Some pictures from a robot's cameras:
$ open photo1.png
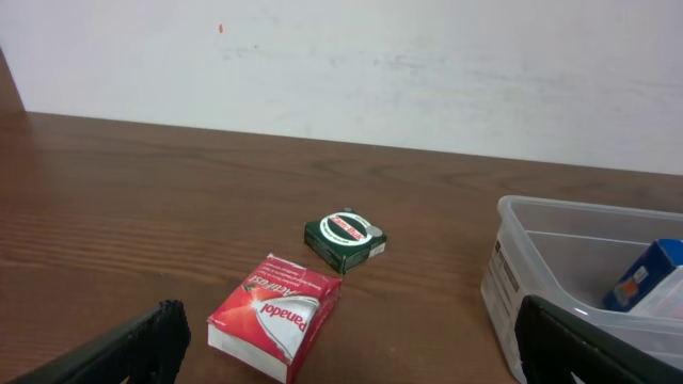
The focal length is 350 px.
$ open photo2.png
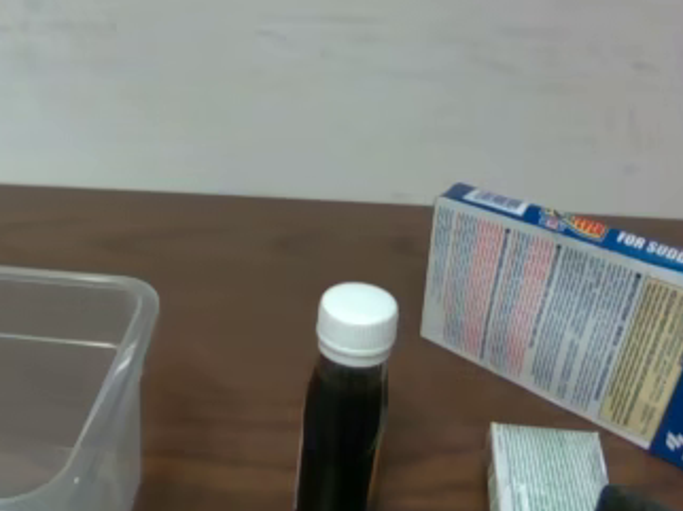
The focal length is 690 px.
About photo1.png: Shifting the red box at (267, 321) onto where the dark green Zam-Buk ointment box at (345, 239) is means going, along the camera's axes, 0.056 meters to the right, 0.045 meters up and 0.101 meters forward.
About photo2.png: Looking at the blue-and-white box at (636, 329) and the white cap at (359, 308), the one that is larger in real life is the blue-and-white box.
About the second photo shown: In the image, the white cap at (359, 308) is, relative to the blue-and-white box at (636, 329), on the left.
